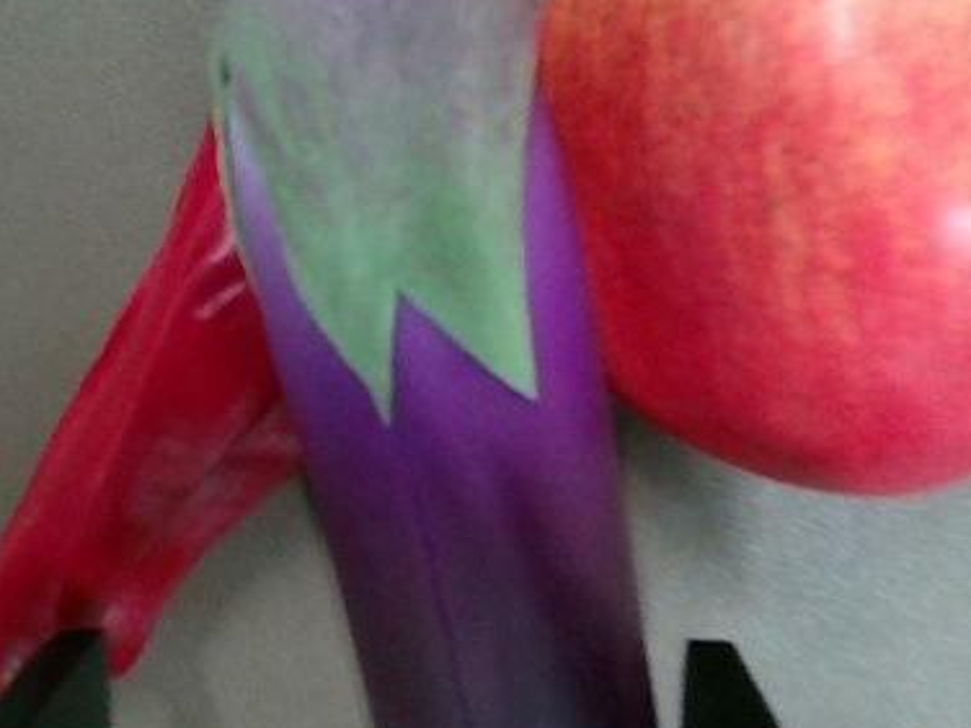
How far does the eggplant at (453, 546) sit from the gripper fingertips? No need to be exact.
It measures 8 centimeters.

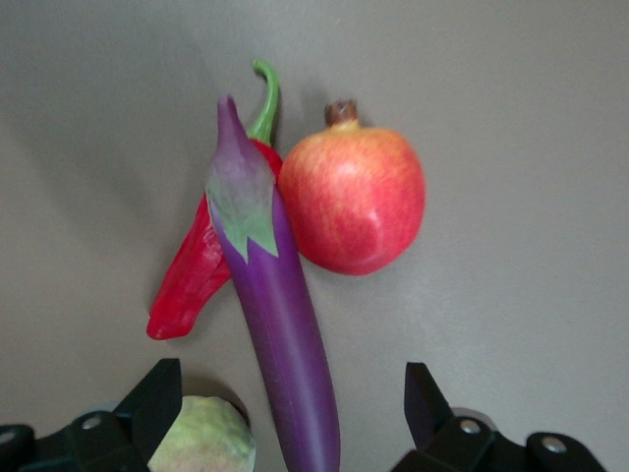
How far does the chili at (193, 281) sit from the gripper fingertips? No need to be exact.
It measures 8 centimeters.

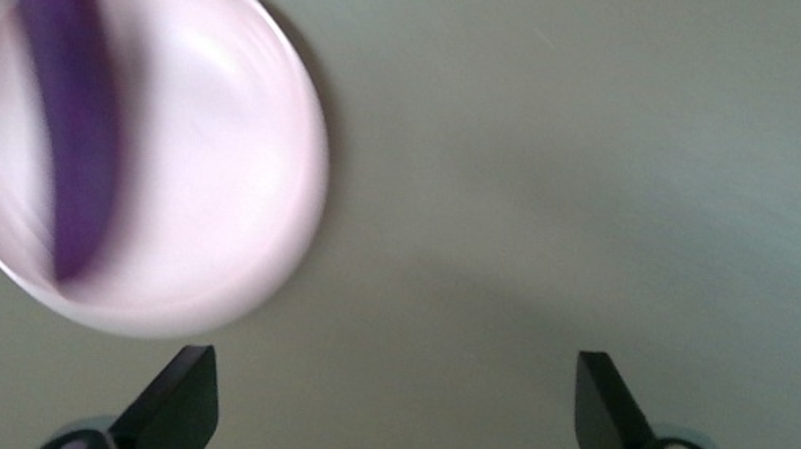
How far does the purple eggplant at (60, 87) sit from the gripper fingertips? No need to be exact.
It measures 22 centimeters.

